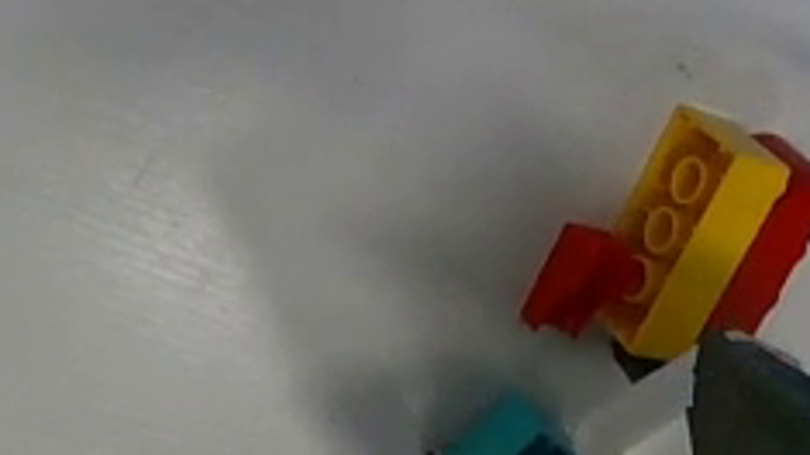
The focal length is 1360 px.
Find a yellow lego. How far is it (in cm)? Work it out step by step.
Pixel: (697, 208)
Endpoints: (620, 342), (740, 133)
Span in pixels = √((740 - 620)² + (342 - 133)²) = 241 px
Physical span ≈ 6.6 cm
Depth = focal length × physical span / span in pixels = 1360 × 6.6 / 241 = 37.2 cm
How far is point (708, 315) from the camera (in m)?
0.374
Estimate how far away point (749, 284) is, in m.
0.373
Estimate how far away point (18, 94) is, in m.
0.313
